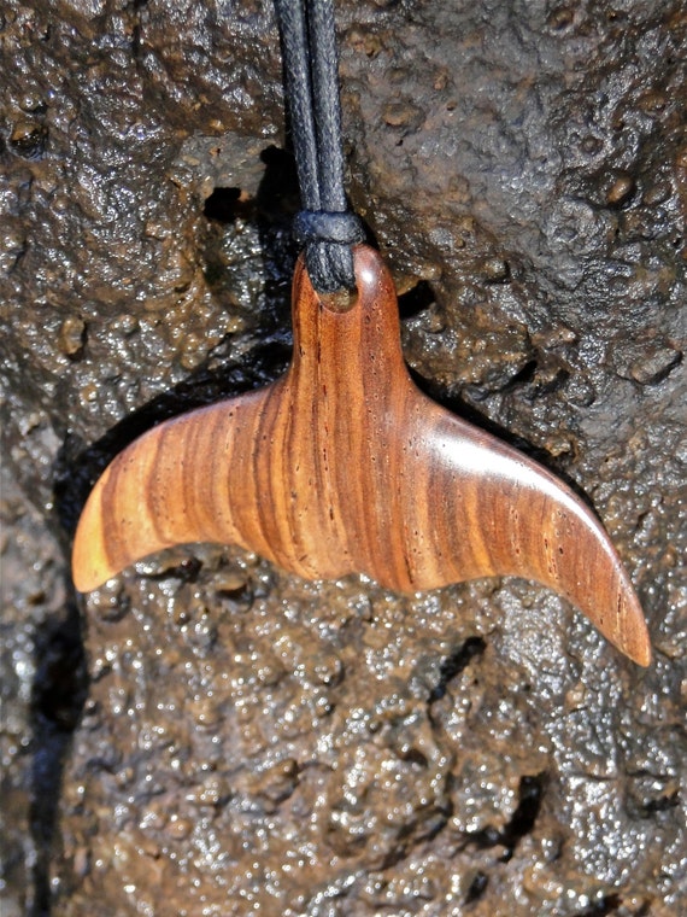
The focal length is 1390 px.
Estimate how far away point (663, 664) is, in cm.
12.8
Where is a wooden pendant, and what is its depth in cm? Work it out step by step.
Pixel: (353, 482)
Opposite edges: (122, 453), (599, 525)
Apparent span = √((599 − 122)² + (525 − 453)²) = 482 px
Physical span ≈ 4.0 cm
Depth = focal length × physical span ÷ apparent span = 1390 × 4.0 ÷ 482 = 11.5 cm
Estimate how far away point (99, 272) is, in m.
0.124
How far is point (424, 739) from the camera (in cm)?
13.3
